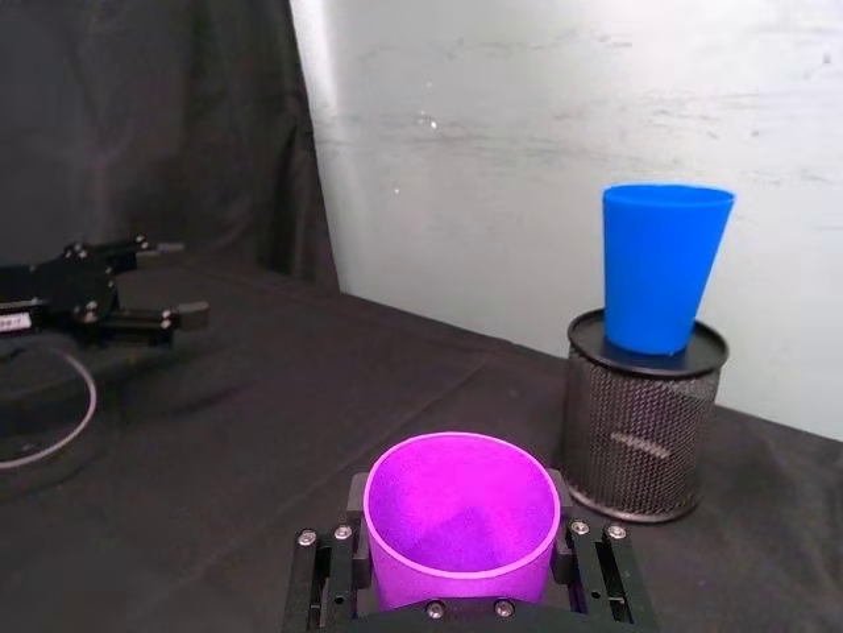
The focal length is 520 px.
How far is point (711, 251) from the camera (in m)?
0.252
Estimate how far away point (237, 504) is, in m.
0.311
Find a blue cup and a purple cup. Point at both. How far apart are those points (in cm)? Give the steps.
Blue cup: pixel (663, 267), depth: about 25.2 cm
Purple cup: pixel (461, 518), depth: about 16.8 cm
Offset in the image plane: about 13.8 cm
Depth offset = 25.2 - 16.8 = 8.4 cm
Distance = sqrt(offset in the image plane^2 + depth offset^2) = sqrt(13.8^2 + 8.4^2) = 16.2 cm
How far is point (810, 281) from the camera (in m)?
0.588
